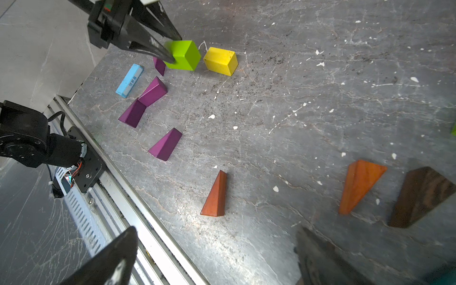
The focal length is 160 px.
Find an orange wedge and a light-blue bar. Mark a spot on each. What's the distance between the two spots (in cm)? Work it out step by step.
Orange wedge: pixel (360, 184), depth ≈ 17.1 cm
Light-blue bar: pixel (130, 80), depth ≈ 40.1 cm
Gap across the image ≈ 42.0 cm
Depth gap = 40.1 - 17.1 = 23.0 cm
Distance = √(gap across the image² + depth gap²) = √(42.0² + 23.0²) = 47.9 cm
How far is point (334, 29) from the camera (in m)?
0.274
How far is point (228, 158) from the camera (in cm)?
26.3
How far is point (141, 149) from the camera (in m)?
0.333
